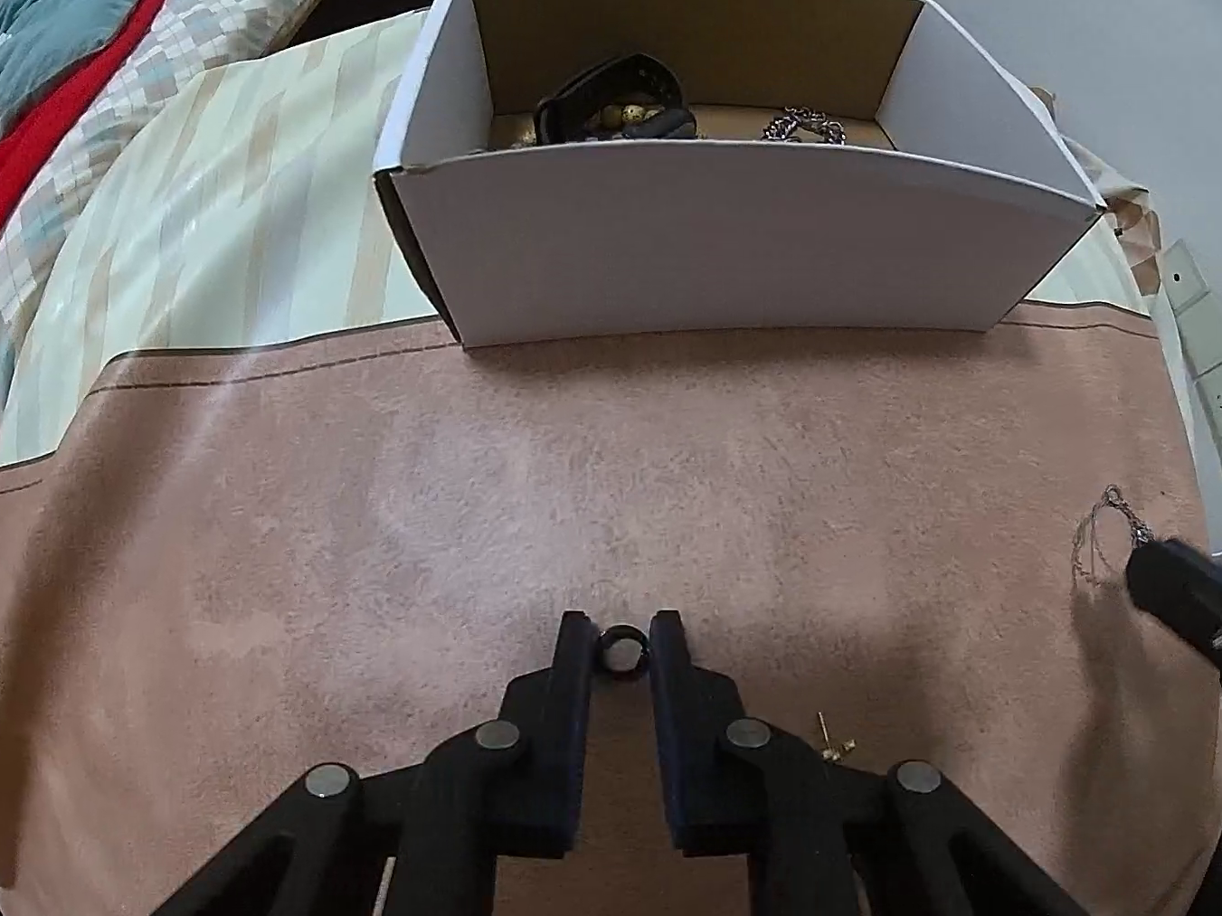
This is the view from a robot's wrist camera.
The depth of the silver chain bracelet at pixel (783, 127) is 184 mm.
